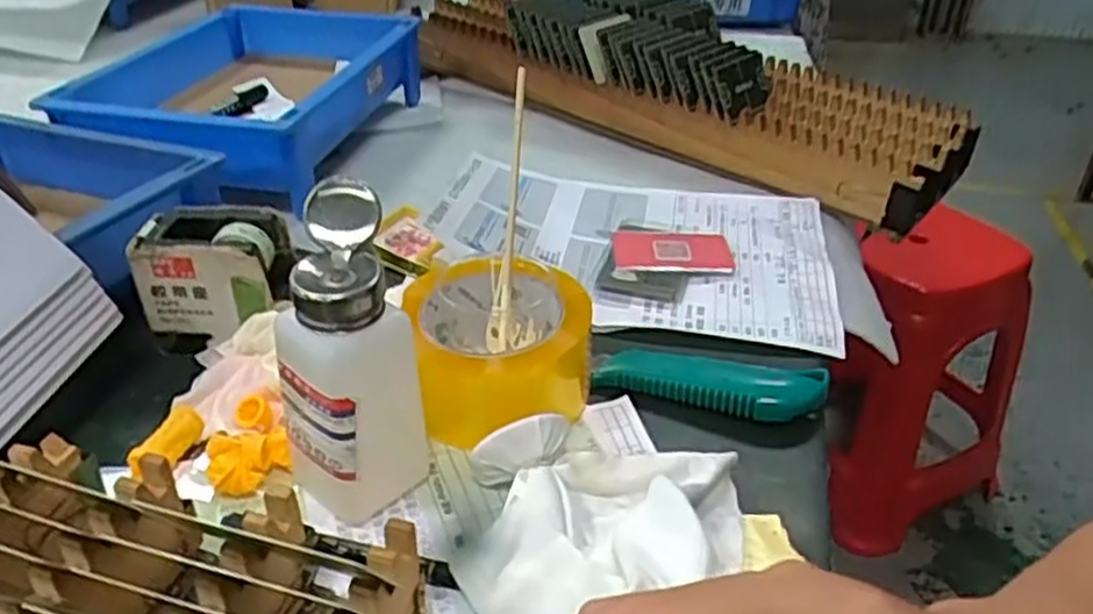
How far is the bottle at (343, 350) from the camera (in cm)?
38.8
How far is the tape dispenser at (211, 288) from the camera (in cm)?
51.7
